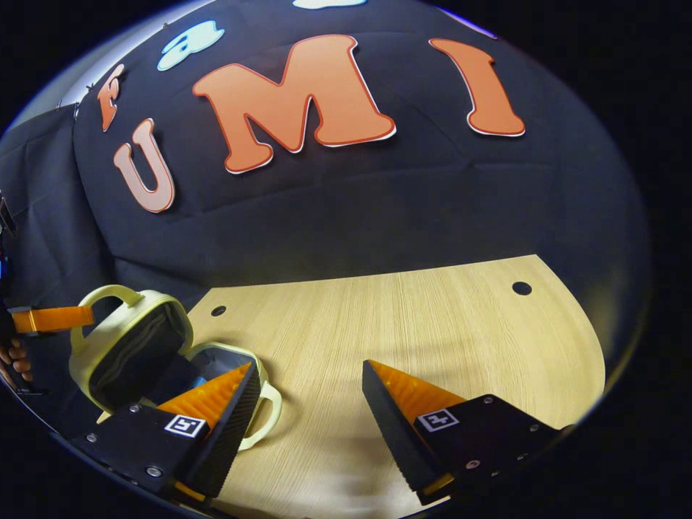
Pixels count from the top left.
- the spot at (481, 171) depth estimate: 0.410 m.
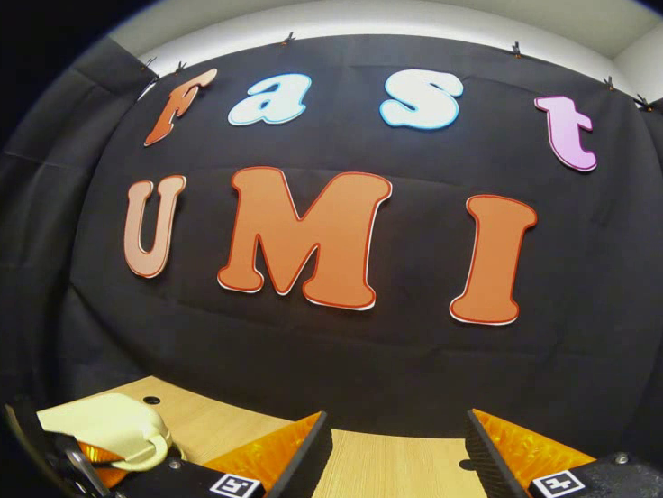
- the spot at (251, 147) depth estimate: 0.639 m.
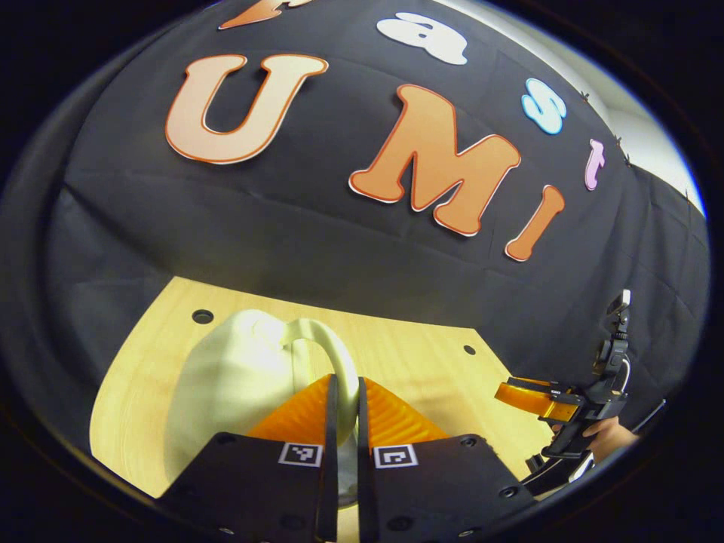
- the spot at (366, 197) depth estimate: 0.496 m.
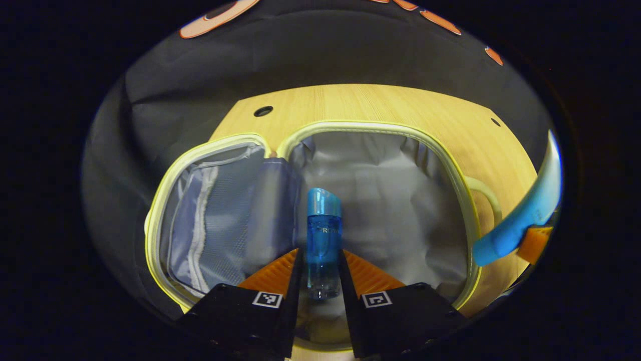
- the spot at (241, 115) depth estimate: 0.392 m.
